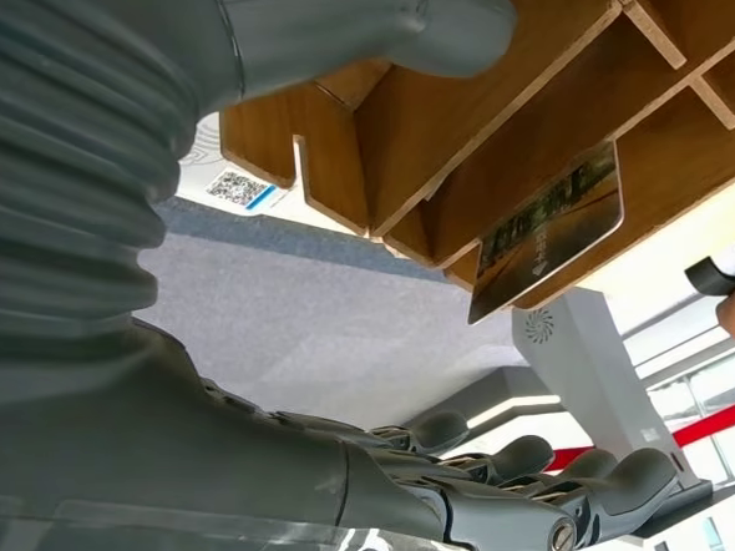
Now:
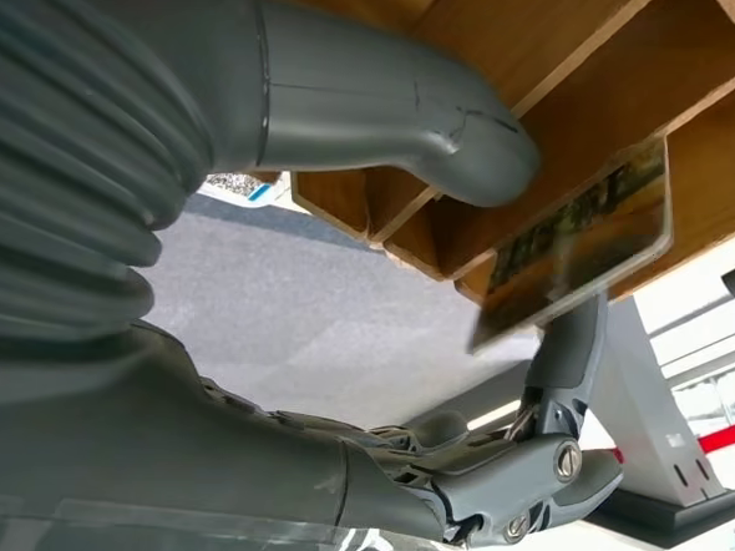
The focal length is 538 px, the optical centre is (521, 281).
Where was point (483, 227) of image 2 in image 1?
[467, 223]
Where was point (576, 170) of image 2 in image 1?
[544, 170]
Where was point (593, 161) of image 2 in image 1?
[557, 162]
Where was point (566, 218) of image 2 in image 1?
[539, 209]
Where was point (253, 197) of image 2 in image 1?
[250, 206]
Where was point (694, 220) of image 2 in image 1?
[643, 207]
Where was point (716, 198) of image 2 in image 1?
[659, 190]
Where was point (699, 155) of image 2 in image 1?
[643, 158]
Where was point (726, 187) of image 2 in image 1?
[666, 181]
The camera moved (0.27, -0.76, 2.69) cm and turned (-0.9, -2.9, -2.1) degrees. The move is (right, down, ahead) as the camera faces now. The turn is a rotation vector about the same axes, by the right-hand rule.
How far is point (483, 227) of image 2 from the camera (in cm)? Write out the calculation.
Same point in image 1: (467, 223)
Lens distortion: small
Without the rotation = (467, 223) rotated by (0.9, 2.9, 2.1) degrees = (497, 213)
Parallax in x = 497 − 483 = 14 px
Pixels from centre = 497 − 521 = -24 px
Depth = (focal length × move right − pixels from centre × move ahead) ÷ parallax = (538 × 0.27 − (-24) × 2.69) ÷ 14 = (145.26 − (-64.56)) ÷ 14 = 209.82 ÷ 14 = 15.0 cm
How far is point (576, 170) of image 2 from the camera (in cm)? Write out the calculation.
Same point in image 1: (544, 170)
Lens distortion: small
Without the rotation = (544, 170) rotated by (0.9, 2.9, 2.1) degrees = (576, 162)
Parallax in y = 162 − 170 = -8 px, too small to triangulate
Depth by eye ≈ 12.7 cm
